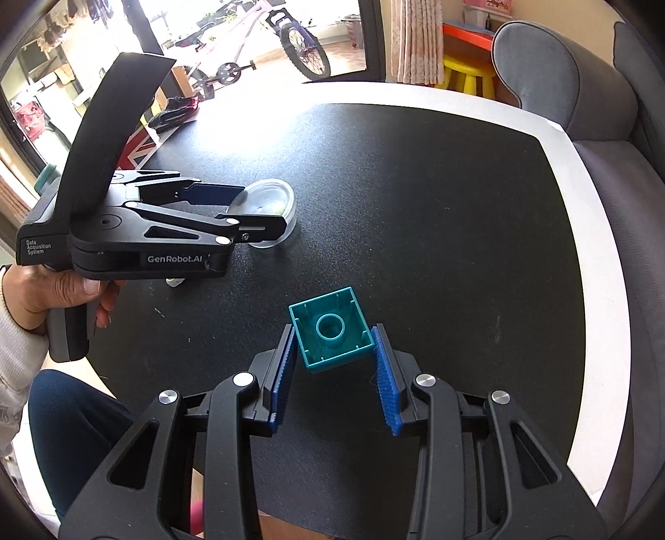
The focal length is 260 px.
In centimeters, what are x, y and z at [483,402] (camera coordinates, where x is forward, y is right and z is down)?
(6.9, 5.3, 4.7)

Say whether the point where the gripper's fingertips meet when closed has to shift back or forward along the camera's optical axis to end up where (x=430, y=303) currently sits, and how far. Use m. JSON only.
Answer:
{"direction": "forward", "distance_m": 0.032}

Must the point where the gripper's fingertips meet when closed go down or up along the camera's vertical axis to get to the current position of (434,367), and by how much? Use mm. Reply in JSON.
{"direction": "down", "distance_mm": 24}

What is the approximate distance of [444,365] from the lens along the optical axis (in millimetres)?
140

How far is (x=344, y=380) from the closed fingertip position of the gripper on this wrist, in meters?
0.04

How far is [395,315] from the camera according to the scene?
16.1 cm

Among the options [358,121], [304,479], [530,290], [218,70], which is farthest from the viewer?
[218,70]

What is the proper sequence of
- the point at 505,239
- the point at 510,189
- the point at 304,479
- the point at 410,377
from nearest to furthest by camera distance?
the point at 410,377, the point at 304,479, the point at 505,239, the point at 510,189

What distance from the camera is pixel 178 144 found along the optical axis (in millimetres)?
356

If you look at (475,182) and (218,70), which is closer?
(475,182)

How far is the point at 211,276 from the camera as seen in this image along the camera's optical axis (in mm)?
117

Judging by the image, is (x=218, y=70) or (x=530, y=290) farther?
(x=218, y=70)

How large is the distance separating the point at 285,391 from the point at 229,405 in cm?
2.7

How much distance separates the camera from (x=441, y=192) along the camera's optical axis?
0.669ft

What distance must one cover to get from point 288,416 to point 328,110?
35.4 cm

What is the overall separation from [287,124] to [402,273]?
0.26 metres

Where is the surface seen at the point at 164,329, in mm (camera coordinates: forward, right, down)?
(184, -146, 52)

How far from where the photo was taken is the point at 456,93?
299mm

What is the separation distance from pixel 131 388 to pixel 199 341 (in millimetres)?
96

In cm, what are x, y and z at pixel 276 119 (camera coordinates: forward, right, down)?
(31.7, -8.0, -21.7)

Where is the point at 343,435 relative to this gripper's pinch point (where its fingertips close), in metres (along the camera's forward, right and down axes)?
(0.001, 0.005, 0.063)

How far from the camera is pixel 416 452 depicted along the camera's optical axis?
117mm

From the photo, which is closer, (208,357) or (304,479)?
(304,479)

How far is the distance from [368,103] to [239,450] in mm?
382

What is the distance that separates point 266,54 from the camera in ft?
6.22

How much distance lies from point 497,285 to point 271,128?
325mm

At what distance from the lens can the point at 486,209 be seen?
189 millimetres
